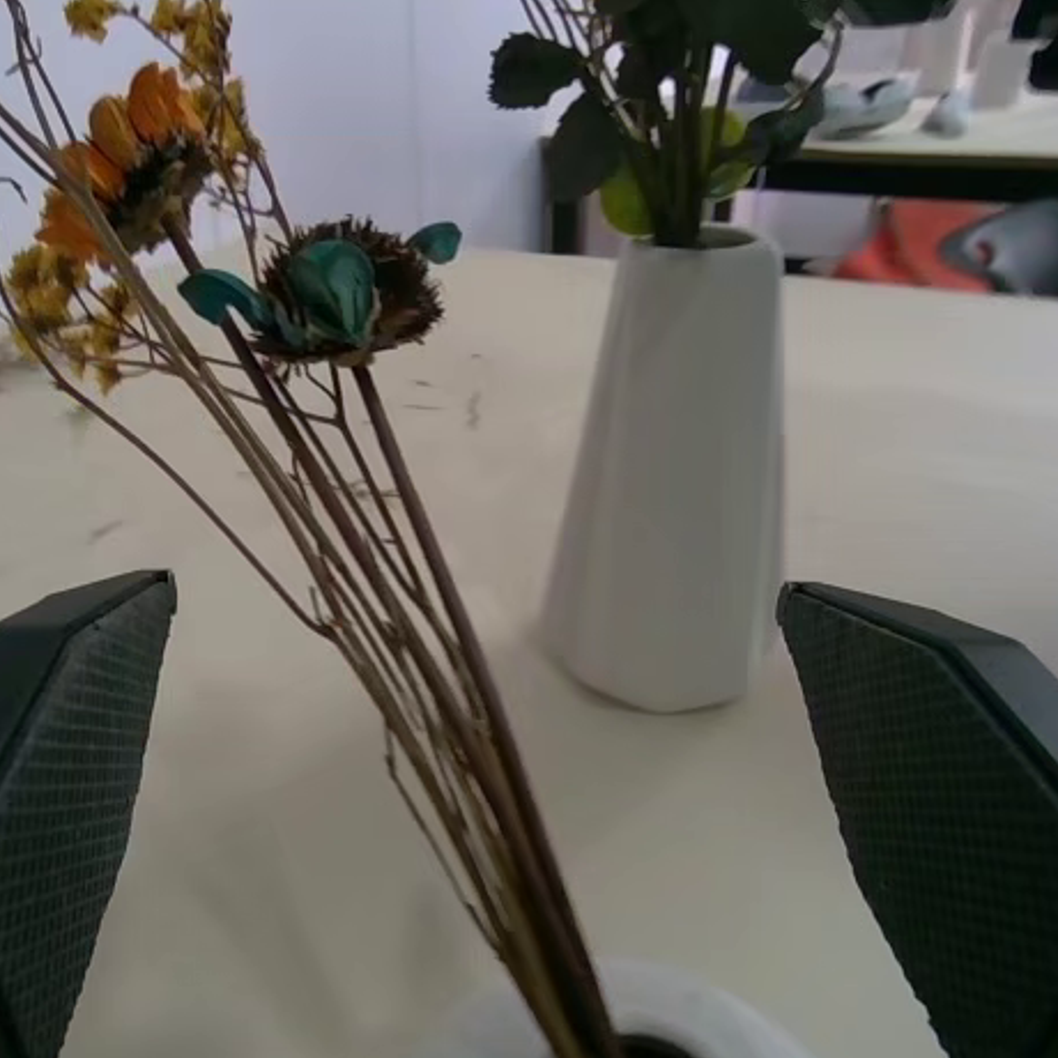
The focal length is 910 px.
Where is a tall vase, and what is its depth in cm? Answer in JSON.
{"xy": [663, 578], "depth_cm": 26.9}
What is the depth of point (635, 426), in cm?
25.9
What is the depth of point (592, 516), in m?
0.279
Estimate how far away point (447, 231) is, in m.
0.160
